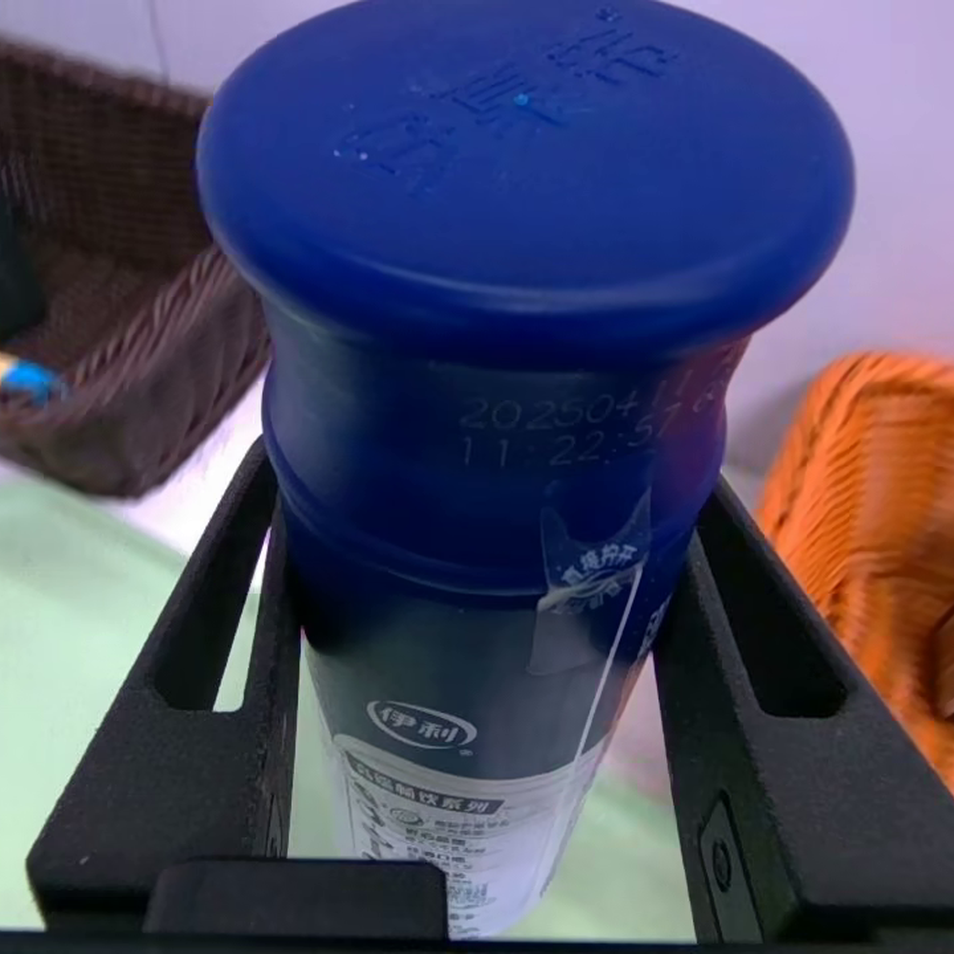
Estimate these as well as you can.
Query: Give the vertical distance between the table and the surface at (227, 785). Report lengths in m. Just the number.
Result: 0.227
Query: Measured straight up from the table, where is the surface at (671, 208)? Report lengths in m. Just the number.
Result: 0.261
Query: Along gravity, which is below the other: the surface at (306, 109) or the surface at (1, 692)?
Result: surface at (1, 692)
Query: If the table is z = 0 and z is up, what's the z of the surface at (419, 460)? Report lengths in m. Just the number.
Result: 0.244
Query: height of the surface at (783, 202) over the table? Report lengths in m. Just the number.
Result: 0.261
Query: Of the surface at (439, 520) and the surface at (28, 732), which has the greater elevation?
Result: surface at (439, 520)
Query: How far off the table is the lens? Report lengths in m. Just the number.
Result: 0.295
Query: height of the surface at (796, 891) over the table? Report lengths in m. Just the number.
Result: 0.229
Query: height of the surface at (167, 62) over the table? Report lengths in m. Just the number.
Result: 0.121
